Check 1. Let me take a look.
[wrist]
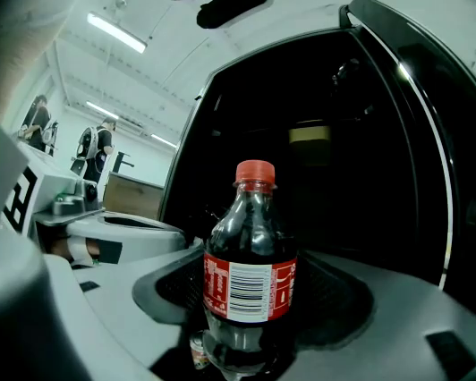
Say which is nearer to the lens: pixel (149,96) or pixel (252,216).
pixel (252,216)
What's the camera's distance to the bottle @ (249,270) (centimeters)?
about 6.4 cm
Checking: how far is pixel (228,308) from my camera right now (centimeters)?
about 6.3 cm
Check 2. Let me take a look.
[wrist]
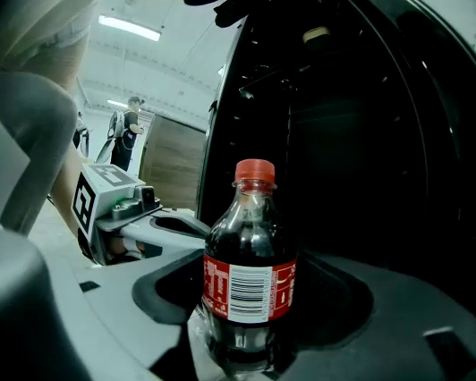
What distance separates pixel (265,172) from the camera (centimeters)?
about 8.6 cm
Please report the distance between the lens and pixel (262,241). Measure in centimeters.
about 6.9 cm
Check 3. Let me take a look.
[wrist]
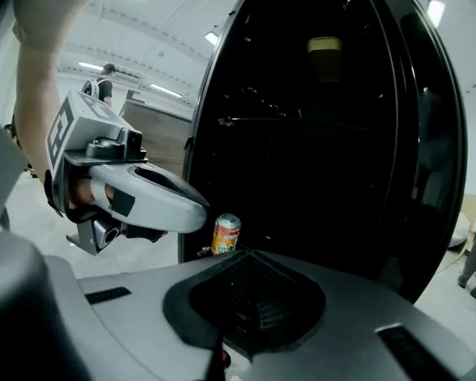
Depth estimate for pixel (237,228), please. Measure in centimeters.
about 31.5 cm
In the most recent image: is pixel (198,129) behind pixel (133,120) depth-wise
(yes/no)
no
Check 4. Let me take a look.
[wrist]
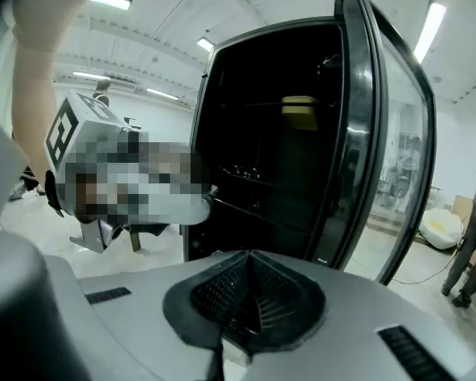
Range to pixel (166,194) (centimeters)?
about 10.5 cm
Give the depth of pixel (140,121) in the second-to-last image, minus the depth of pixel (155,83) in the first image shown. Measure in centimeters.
-192.3 cm
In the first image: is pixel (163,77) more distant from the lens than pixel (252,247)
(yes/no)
yes
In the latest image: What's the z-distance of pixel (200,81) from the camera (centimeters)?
about 357.8 cm
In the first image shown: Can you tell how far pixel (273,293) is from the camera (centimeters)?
about 6.3 cm
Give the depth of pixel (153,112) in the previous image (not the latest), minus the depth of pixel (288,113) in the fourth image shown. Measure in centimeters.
29.9 cm
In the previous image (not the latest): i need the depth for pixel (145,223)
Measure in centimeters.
about 8.5 cm
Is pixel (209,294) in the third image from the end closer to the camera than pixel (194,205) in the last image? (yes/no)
yes
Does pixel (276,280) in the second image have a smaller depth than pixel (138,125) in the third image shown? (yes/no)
yes
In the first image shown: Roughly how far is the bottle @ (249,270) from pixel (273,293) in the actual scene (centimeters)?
about 2.1 cm
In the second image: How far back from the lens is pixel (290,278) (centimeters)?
about 6.9 cm
